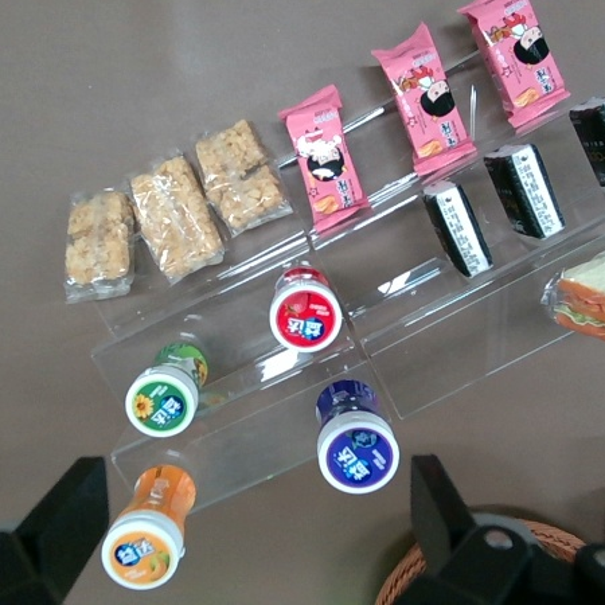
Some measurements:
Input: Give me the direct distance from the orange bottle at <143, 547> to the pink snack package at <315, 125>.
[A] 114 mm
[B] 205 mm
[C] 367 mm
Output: [C] 367 mm
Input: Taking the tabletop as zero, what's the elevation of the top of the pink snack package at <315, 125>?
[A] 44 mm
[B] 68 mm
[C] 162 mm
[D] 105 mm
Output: [B] 68 mm
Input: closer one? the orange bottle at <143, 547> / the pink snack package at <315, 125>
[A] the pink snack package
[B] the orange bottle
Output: [B] the orange bottle
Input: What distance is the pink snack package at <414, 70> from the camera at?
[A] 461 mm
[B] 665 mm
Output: [A] 461 mm
